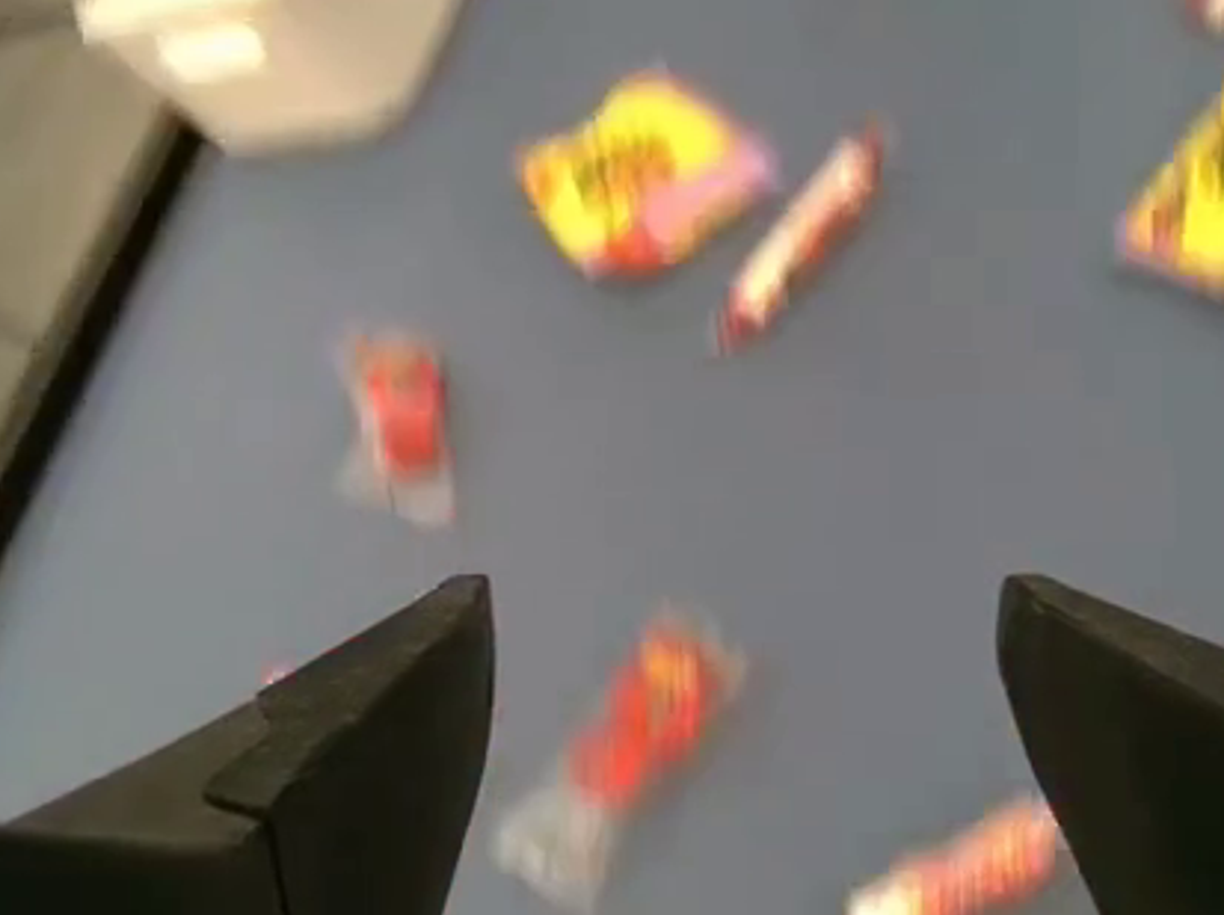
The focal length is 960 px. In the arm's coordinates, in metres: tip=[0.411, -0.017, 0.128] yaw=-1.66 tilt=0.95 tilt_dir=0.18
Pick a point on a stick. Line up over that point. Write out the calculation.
Stick: at (964, 880)
Spot straight below the gripper: (910, 844)
Error right in the picture ≈ 0.012 m
Error up in the picture ≈ -0.009 m
Picture right, in the arm's axes = (cos(yaw), sin(yaw)) = (cos(-1.66), sin(-1.66)) = (-0.089, -0.996)
Picture up, in the arm's axes = (-sin(yaw), cos(yaw)) = (0.996, -0.089)
Move = error right × picture right + error up × picture up = 0.012 × (-0.089, -0.996) + (-0.009) × (0.996, -0.089) = (-0.010, -0.011) m
Goal = tip + move = (0.411, -0.017) + (-0.010, -0.011) = (0.401, -0.028) m
Distance to move = √((-0.010)² + (-0.011)²) = 0.015 m
Already lined up (within 0.02 m)? 0.015 < 0.02, so yes
